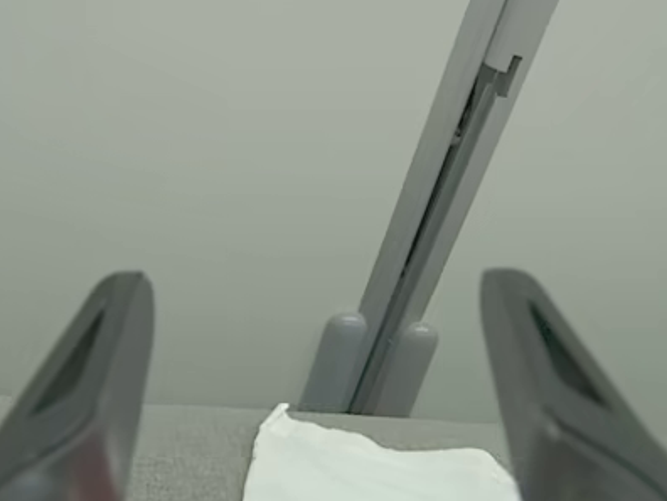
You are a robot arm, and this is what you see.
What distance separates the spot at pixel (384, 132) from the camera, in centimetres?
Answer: 66.8
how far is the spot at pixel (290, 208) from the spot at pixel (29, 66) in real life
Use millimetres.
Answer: 228
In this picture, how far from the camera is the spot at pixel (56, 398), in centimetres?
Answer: 8.8
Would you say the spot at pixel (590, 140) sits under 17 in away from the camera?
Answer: No
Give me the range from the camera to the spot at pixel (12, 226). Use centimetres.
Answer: 64.1
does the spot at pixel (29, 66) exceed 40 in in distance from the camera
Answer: No
